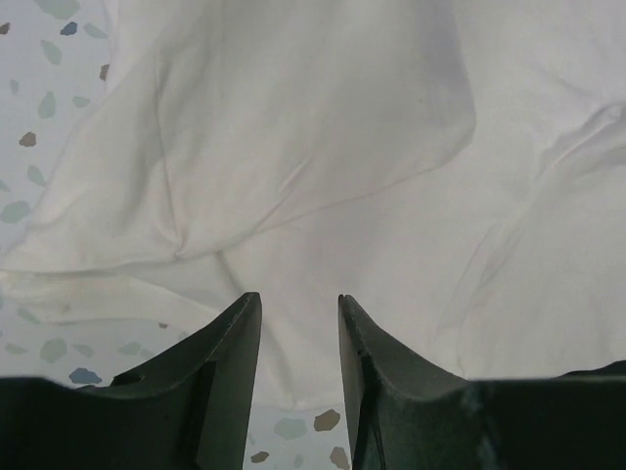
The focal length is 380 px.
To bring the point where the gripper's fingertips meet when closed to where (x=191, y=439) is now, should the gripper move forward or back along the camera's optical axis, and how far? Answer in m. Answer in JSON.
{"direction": "back", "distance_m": 0.083}

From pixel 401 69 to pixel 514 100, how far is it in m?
0.08

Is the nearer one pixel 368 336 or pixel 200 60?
pixel 368 336

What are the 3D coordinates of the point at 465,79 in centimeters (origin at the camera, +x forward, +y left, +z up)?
(25.1, -9.7, 10.5)

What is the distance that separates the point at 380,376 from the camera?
0.07 metres

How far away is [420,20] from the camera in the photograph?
24.4 centimetres

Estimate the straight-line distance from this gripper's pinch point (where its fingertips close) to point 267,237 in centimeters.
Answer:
11.7

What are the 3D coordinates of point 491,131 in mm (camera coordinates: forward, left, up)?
(258, -117, 72)

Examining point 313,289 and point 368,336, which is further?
point 313,289

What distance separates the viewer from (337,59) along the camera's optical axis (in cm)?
24.4

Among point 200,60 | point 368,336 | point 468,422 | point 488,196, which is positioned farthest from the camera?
point 488,196

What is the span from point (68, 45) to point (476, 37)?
259 mm

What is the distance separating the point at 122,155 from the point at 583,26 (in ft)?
1.03

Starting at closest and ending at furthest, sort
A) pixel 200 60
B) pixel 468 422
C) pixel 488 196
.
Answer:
pixel 468 422 < pixel 200 60 < pixel 488 196

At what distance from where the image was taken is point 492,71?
252 mm

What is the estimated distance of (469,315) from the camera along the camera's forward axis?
27.7 centimetres

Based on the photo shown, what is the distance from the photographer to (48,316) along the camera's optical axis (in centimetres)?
25.7

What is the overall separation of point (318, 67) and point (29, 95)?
0.596ft

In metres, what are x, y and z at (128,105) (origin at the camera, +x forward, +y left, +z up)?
(0.240, 0.121, 0.084)

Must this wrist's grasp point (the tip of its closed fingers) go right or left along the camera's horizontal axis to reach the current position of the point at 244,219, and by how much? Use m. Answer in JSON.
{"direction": "left", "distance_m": 0.042}

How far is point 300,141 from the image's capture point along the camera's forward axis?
0.822 feet

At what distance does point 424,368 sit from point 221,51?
0.759ft

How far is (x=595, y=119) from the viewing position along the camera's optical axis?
10.28 inches

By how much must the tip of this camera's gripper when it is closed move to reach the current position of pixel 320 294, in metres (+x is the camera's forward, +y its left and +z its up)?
(0.119, -0.009, -0.015)

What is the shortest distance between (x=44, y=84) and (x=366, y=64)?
0.20 meters

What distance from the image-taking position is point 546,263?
27.5 cm

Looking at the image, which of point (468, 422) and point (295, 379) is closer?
point (468, 422)
